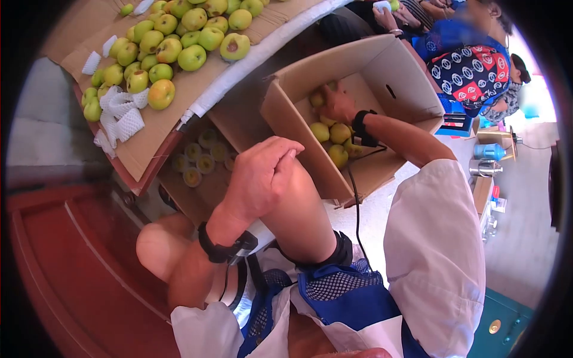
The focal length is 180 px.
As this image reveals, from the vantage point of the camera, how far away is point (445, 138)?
97.1 cm

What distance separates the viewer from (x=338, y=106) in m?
0.410

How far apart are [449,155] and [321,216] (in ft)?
0.875

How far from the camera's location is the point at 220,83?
336 mm

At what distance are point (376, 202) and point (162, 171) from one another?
1017 millimetres

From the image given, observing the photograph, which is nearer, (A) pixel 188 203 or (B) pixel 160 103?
(B) pixel 160 103

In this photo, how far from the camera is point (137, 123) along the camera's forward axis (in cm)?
29.3

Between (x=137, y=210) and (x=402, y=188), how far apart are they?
93.7 centimetres

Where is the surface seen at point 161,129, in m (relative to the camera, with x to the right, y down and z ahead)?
(-0.277, -0.127, 0.330)

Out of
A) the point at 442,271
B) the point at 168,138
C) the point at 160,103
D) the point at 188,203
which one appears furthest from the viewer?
the point at 188,203

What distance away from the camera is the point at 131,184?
1.090 ft

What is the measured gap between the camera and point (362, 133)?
15.57 inches

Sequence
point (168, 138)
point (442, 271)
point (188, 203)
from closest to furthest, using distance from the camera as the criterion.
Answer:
point (442, 271)
point (168, 138)
point (188, 203)

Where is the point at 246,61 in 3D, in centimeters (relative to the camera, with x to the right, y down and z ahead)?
(-8.7, -28.4, 34.3)

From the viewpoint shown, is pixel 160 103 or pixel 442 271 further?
pixel 160 103

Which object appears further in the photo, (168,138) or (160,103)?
(168,138)

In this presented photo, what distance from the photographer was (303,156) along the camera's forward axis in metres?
0.326

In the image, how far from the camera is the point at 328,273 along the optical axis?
11.46 inches

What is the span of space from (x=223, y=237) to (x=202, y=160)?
53.8cm

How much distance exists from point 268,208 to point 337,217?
25.61 inches

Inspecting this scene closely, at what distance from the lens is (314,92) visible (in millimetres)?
484

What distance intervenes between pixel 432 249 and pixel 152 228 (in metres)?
0.459

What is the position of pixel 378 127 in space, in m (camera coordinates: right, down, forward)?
(0.198, -0.122, 0.337)
